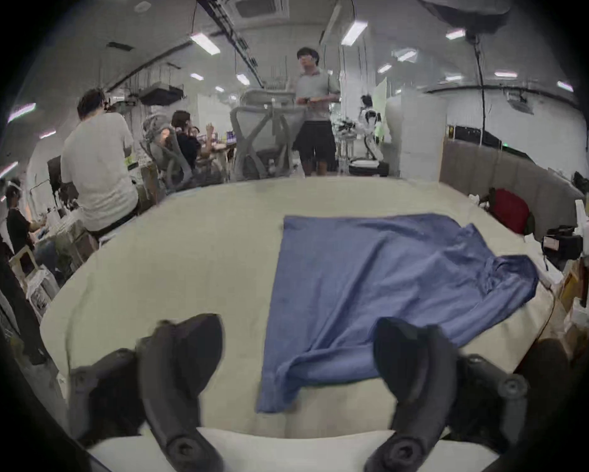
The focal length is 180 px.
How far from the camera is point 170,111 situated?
4.59 meters

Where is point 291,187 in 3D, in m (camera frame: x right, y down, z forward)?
(-0.015, -0.237, 0.850)

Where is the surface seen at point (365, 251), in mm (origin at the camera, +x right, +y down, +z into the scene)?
(151, 32, 363)

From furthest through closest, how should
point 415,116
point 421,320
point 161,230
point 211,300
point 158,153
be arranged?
1. point 415,116
2. point 158,153
3. point 161,230
4. point 211,300
5. point 421,320

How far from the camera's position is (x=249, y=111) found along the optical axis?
852 millimetres

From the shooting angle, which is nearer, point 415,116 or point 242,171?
point 242,171

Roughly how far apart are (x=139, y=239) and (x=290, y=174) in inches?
43.49

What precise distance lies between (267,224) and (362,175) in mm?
2833

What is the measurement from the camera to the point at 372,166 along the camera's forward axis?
2.70 metres

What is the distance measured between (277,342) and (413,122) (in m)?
3.61

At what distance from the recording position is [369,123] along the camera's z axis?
239.2cm

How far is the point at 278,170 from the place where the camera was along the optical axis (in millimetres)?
1199

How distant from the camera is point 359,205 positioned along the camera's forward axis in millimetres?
616

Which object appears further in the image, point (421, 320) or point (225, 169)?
point (225, 169)

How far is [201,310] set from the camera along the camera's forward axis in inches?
10.02

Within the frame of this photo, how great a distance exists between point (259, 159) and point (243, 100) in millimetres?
408

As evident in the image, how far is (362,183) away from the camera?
89.4 cm

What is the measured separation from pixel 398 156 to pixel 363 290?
342.1cm

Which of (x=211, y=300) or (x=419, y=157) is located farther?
(x=419, y=157)

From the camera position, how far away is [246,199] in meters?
0.74

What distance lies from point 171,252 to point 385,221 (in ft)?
1.95

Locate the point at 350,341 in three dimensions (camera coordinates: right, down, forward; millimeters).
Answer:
(72, 137, 198)

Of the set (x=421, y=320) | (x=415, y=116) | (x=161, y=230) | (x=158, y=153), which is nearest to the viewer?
(x=421, y=320)
